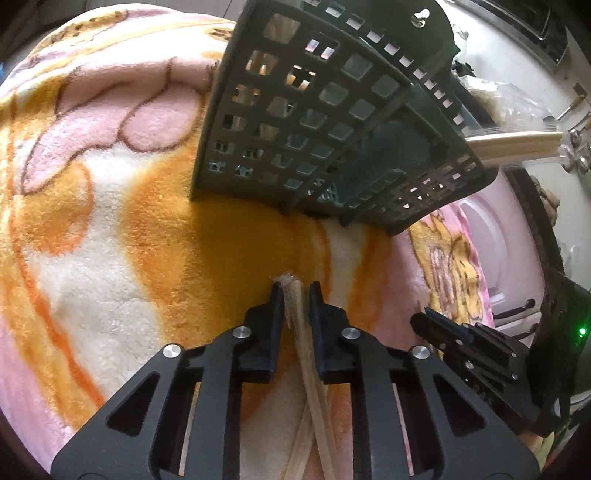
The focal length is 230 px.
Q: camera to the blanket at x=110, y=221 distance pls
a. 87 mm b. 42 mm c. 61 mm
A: a
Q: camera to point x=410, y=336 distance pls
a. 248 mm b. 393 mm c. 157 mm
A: c
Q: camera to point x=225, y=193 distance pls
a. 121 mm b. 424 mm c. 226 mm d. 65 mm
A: a
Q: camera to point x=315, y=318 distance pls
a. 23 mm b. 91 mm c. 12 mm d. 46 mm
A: b
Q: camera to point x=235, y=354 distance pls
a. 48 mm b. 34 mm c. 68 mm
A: c
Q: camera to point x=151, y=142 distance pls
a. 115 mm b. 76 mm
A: a
